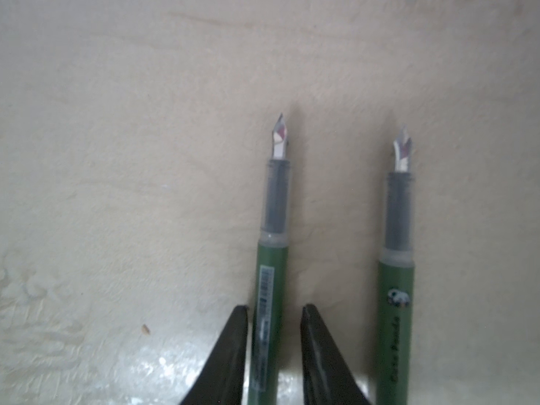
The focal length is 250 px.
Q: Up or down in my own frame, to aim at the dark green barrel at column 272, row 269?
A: up
